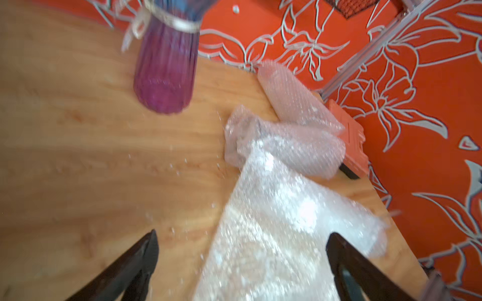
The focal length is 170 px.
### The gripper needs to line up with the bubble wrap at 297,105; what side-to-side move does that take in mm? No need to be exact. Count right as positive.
147

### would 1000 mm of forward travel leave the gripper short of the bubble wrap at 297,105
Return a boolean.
false

